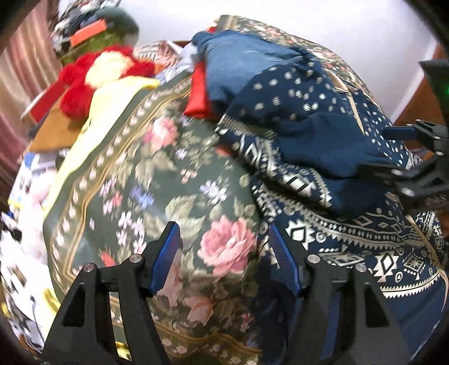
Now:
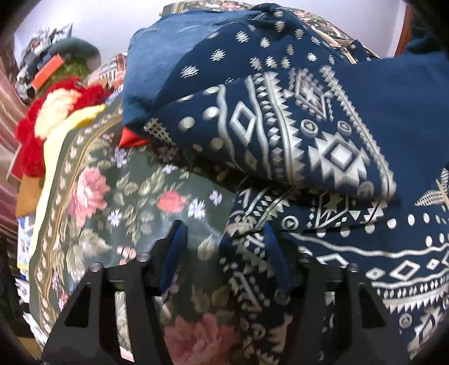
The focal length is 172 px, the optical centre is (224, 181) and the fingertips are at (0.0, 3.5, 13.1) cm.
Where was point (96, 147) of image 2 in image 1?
[170, 107]
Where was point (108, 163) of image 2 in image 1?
[179, 120]
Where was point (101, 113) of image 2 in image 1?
[162, 86]
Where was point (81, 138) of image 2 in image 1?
[155, 96]
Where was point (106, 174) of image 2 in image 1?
[178, 125]
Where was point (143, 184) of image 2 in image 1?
[205, 139]
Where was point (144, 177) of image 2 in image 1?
[205, 135]
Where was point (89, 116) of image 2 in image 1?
[152, 84]
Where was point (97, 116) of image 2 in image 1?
[160, 86]
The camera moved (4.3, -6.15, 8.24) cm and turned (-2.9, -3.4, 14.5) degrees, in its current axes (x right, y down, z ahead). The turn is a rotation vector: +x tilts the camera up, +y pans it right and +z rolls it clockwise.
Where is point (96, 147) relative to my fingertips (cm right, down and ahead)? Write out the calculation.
Same point in image 1: (170, 107)
Lens distortion: too large to triangulate
Depth by eye ≈ 14.2 cm
Right of the camera ≈ -13.5 cm
Down from the camera ≈ -3.5 cm
From the fingertips = (right, down, depth) - fingertips = (-13.5, -3.5, 14.2) - (0.0, 3.5, 13.1) = (-13.5, -7.0, 1.1) cm
Between the fingers? no
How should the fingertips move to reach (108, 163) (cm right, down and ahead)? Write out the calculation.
Same point in image 1: (179, 120)
Lens distortion: too large to triangulate
Depth by eye ≈ 14.3 cm
Right of the camera ≈ -11.6 cm
Down from the camera ≈ -1.7 cm
From the fingertips = (right, down, depth) - fingertips = (-11.6, -1.7, 14.3) - (0.0, 3.5, 13.1) = (-11.6, -5.2, 1.2) cm
Between the fingers? no
